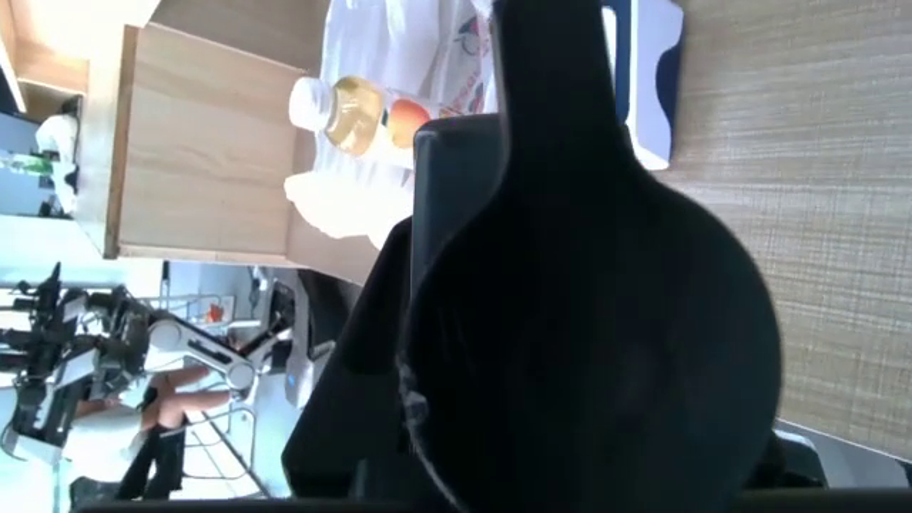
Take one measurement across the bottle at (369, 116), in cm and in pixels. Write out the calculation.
True span ≈ 6.2 cm
Edge pixels: (357, 156), (379, 87)
Span in the image = √((379 - 357)² + (156 - 87)²) = 72 px
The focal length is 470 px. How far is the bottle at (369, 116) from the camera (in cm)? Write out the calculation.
Depth = focal length × true span / span in the image = 470 × 6.2 / 72 = 40.5 cm
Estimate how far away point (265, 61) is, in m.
0.740
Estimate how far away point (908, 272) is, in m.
0.229
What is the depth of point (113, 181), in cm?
65.4
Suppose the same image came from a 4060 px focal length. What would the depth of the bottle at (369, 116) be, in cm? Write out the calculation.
Depth = focal length × true span / span in the image = 4060 × 6.2 / 72 = 349.6 cm
